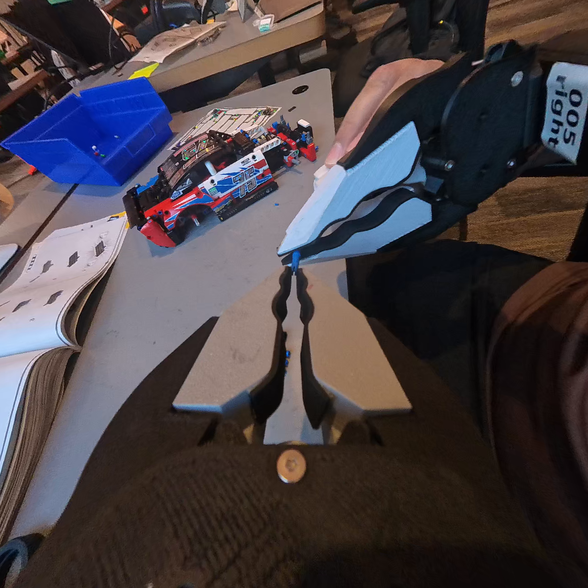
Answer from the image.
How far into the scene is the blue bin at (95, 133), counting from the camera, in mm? 655
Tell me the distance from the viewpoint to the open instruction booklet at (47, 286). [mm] 355
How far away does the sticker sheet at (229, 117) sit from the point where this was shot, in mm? 527
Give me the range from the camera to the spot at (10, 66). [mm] 3437
